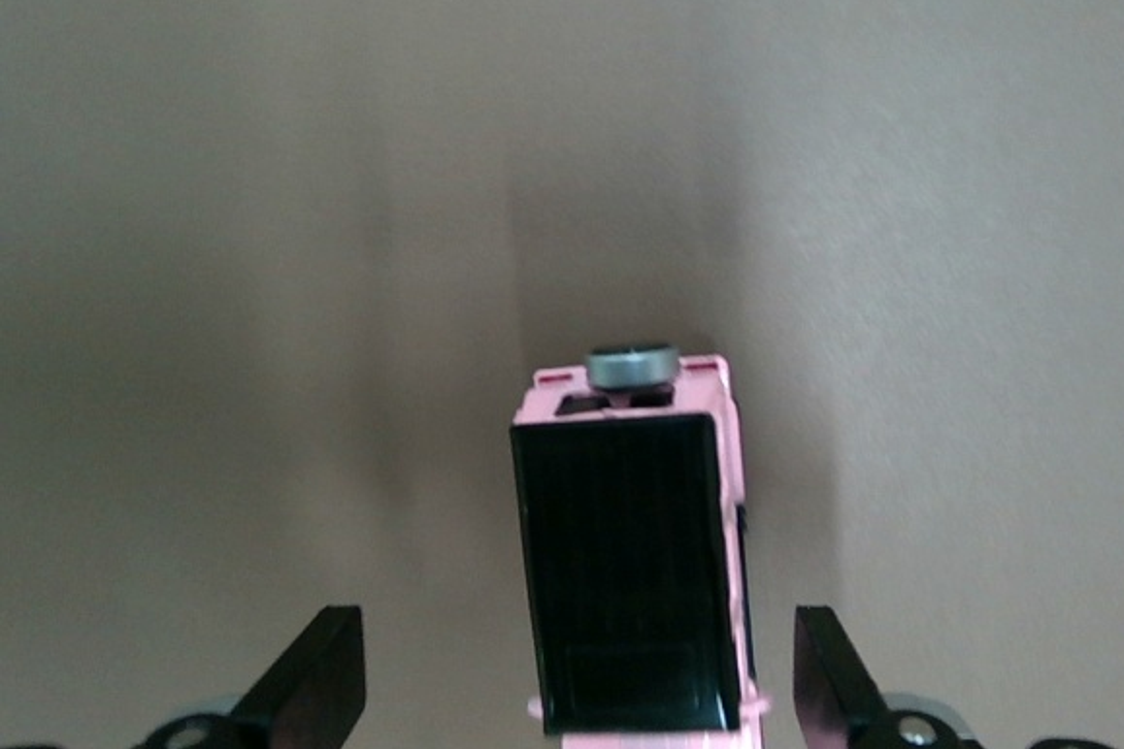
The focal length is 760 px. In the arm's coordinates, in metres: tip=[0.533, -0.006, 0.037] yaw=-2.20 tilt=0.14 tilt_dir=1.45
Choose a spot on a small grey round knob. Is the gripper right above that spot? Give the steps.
Small grey round knob: pixel (645, 363)
Spot straight below the gripper: (580, 622)
Gap right in the picture ≈ 0.015 m
Gap up in the picture ≈ 0.058 m
Picture right, in the arm's axes = (cos(yaw), sin(yaw)) = (cos(-2.20), sin(-2.20)) = (-0.589, -0.808)
Picture up, in the arm's axes = (-sin(yaw), cos(yaw)) = (0.808, -0.589)
Move = gap right * picture right + gap up * picture up = 0.015 * (-0.589, -0.808) + 0.058 * (0.808, -0.589) = (0.038, -0.046) m
New position = tip + move = (0.533, -0.006) + (0.038, -0.046) = (0.571, -0.052) m
Length of the move = sqrt(0.038^2 + (-0.046)^2) = 0.060 m
Lined up (within 0.02 m)? 0.060 >= 0.02, so no
